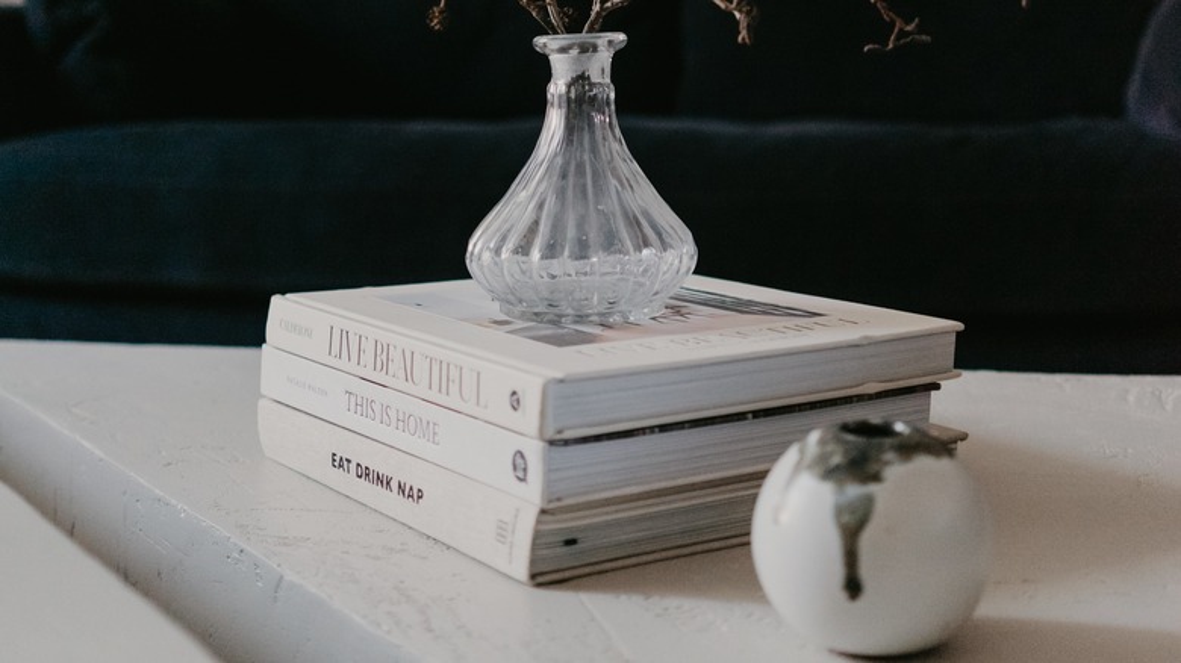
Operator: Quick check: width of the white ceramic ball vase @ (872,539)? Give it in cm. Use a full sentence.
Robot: A grasp on the white ceramic ball vase @ (872,539) requires a jaw opening of about 10.4 centimeters.
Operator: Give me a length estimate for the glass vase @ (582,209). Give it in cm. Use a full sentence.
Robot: Lengthwise, the glass vase @ (582,209) comes in at around 15.8 centimeters.
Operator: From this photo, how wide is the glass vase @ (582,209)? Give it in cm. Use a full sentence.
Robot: The real width of the glass vase @ (582,209) is roughly 10.4 centimeters.
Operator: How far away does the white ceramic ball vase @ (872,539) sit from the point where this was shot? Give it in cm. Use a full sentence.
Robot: The distance from the camera to the white ceramic ball vase @ (872,539) comes out to 88.6 centimeters.
